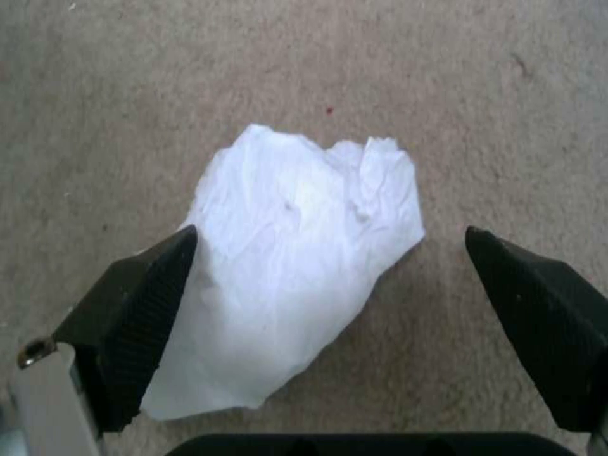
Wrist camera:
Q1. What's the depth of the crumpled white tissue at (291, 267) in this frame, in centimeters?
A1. Depth: 11.3 cm.

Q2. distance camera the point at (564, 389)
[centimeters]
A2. Looks like 7.6 cm.

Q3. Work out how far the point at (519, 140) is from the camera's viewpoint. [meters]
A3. Looks like 0.159 m.

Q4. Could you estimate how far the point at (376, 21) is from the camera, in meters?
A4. 0.180 m or so.

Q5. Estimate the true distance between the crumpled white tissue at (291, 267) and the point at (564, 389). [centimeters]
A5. About 8.1 cm apart.

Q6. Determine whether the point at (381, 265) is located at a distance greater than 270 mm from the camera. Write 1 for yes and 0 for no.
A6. 0

